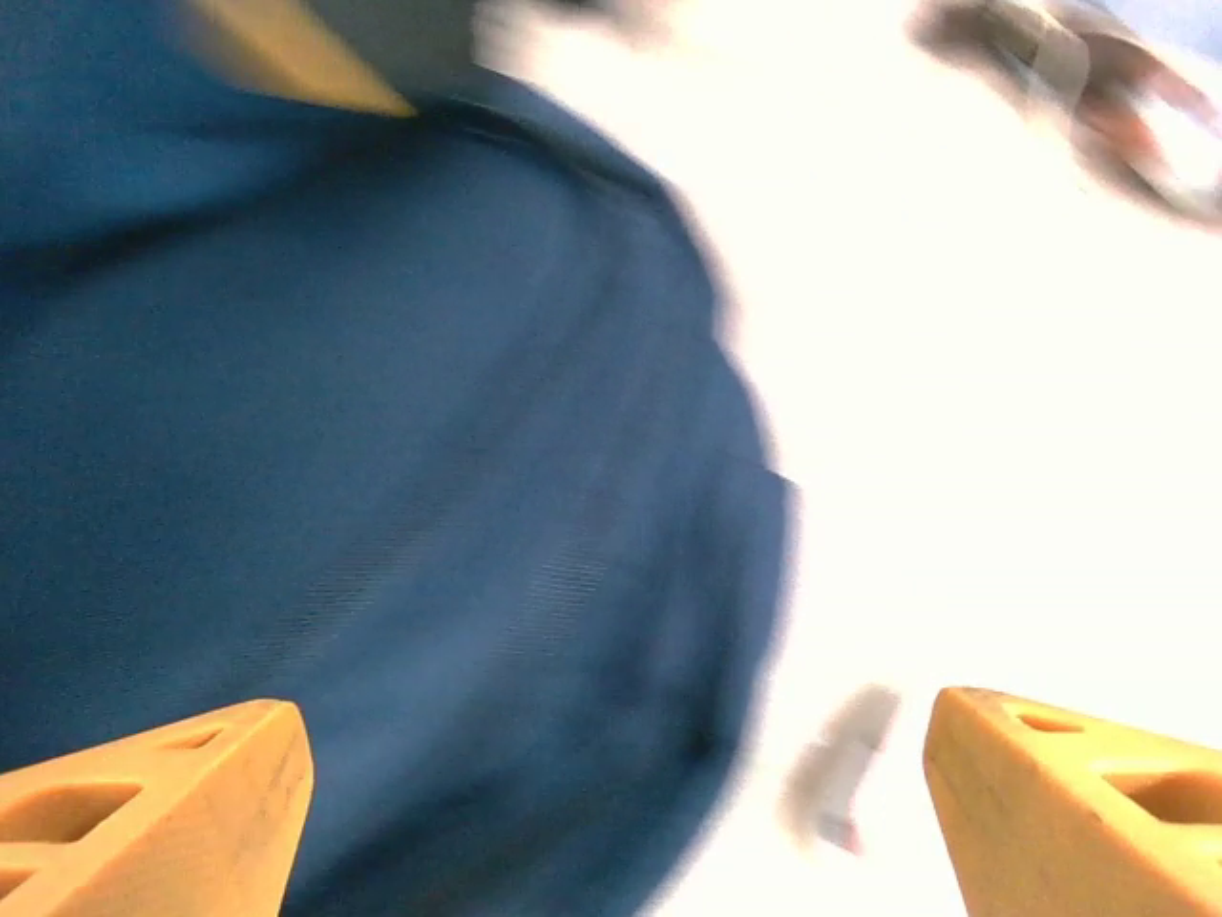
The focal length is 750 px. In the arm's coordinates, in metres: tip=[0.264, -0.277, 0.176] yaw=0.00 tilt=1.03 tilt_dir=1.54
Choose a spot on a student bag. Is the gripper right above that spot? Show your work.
Student bag: pixel (382, 478)
Going straight down, the gripper lands at: (577, 844)
Offset right in the image ~ -0.055 m
Offset up in the image ~ 0.075 m
Image right, in the arm's axes = (cos(yaw), sin(yaw)) = (cos(0.00), sin(0.00)) = (1.000, 0.000)
Image up, in the arm's axes = (-sin(yaw), cos(yaw)) = (0.000, 1.000)
Move = offset right * image right + offset up * image up = -0.055 * (1.000, 0.000) + 0.075 * (0.000, 1.000) = (-0.055, 0.075) m
Goal = tip + move = (0.264, -0.277) + (-0.055, 0.075) = (0.209, -0.202) m
Distance to move = sqrt((-0.055)**2 + 0.075**2) = 0.093 m
Lined up (within 0.02 m)? 0.093 >= 0.02, so no
